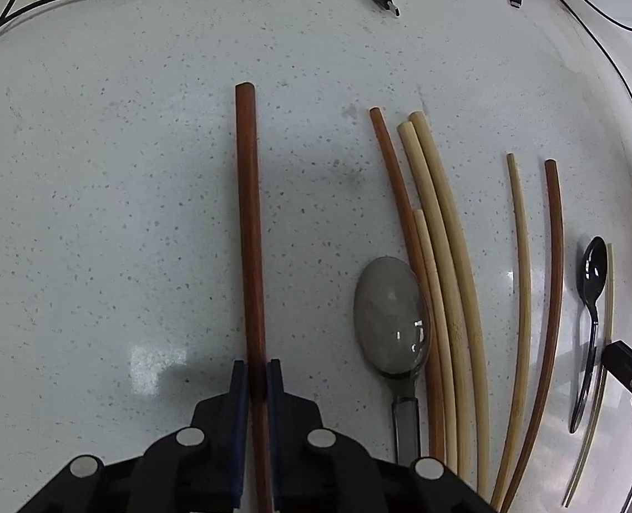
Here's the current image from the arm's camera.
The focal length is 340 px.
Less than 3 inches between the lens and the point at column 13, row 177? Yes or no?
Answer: no
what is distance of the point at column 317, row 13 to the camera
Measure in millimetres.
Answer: 152
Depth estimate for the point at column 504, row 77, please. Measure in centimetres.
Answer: 18
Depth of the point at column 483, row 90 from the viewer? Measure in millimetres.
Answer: 169
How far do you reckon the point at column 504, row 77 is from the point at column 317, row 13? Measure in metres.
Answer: 0.12
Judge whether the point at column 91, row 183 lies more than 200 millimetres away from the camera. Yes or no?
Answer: no
